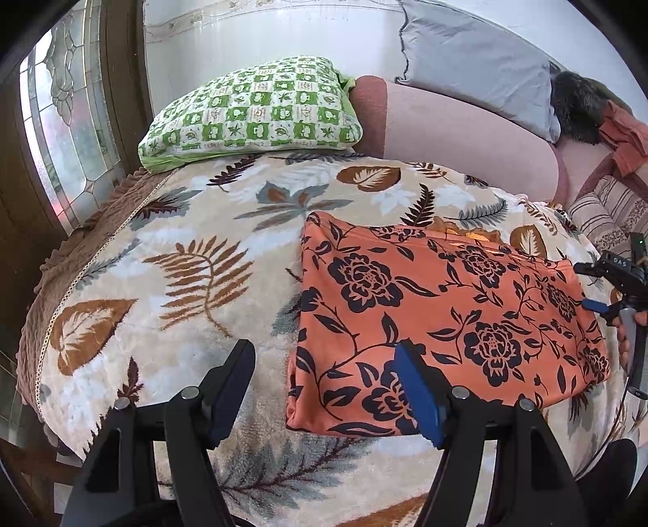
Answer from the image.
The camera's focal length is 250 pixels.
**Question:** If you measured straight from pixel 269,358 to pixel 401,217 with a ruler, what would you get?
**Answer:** 0.294 meters

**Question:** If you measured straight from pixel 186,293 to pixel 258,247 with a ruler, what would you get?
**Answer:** 0.107 meters

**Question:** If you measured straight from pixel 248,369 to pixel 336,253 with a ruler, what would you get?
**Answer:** 0.188 meters

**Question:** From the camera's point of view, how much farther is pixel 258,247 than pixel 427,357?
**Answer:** 0.110 meters

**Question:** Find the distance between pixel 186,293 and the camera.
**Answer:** 0.246 meters

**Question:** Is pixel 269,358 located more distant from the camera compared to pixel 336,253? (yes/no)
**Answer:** no

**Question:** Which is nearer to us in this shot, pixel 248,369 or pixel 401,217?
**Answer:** pixel 248,369

